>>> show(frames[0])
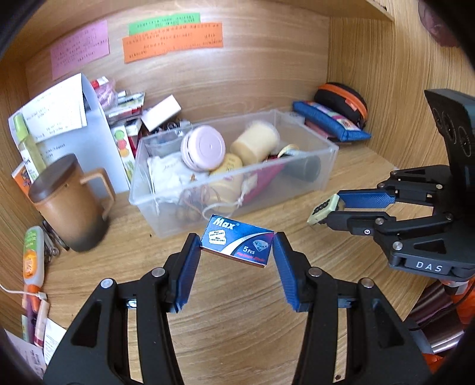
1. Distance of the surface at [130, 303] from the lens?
61 mm.
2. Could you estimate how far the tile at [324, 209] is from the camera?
Its depth is about 152 mm.
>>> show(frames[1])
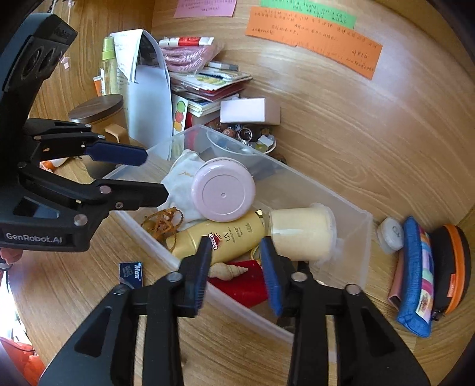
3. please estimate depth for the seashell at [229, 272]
Looks like 160 mm.
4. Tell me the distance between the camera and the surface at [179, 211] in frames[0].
That's 189 mm.
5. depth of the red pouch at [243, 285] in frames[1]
Close to 149 mm.
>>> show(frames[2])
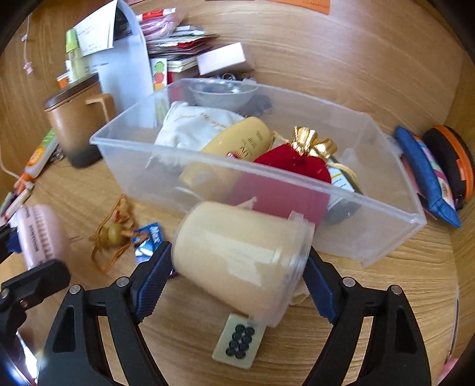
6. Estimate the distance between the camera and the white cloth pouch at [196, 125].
Approximately 172 mm.
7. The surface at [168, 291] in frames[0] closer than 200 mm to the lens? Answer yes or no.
Yes
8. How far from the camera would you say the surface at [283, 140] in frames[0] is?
Roughly 335 mm from the viewpoint.
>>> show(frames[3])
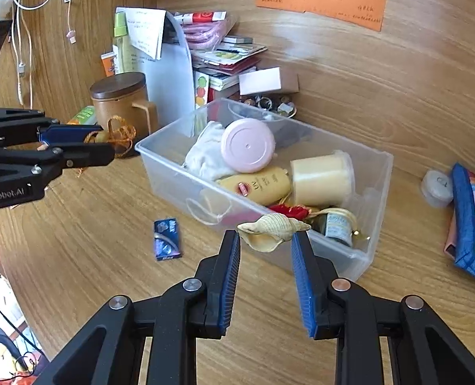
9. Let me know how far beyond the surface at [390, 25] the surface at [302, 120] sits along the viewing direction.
Just about 175 mm.
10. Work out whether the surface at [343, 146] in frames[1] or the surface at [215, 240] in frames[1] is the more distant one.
The farther one is the surface at [343, 146] in frames[1].
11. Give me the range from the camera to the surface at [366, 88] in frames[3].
The depth is 311 mm.
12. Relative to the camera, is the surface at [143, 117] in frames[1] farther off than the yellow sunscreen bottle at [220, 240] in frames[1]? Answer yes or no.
Yes
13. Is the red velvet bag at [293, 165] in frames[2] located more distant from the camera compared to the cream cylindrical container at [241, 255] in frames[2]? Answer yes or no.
Yes
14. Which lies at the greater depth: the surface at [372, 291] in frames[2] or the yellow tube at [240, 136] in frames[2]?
That would be the yellow tube at [240, 136] in frames[2].
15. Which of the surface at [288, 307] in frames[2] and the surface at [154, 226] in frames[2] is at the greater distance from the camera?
I think the surface at [154, 226] in frames[2].
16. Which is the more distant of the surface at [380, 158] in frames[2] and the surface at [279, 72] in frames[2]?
Farther: the surface at [279, 72] in frames[2]
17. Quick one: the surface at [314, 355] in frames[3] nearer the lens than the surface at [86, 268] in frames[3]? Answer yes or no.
Yes
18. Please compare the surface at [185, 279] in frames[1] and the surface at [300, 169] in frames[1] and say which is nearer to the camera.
The surface at [185, 279] in frames[1] is the nearer one.
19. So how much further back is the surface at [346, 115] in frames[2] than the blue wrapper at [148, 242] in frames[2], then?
It's 47 mm farther away.
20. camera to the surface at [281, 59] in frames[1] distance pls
About 216 mm from the camera.
